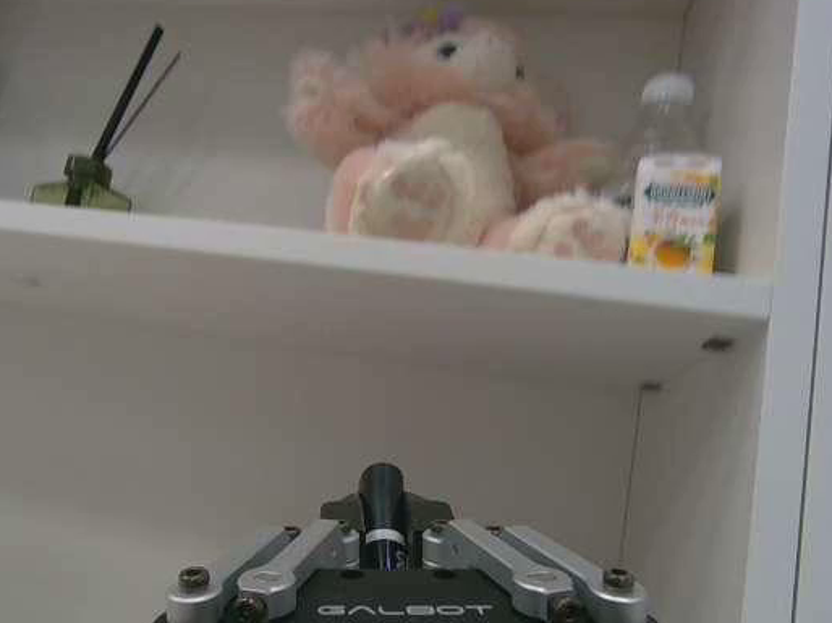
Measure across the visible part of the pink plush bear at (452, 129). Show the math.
Real size: about 21.6 cm
Opposite edges: (287, 112), (605, 146)
Apparent size = sqrt((605 - 287)^2 + (146 - 112)^2) = 320 px
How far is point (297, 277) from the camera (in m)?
0.342
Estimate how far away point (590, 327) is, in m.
0.327
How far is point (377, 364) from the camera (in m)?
0.531
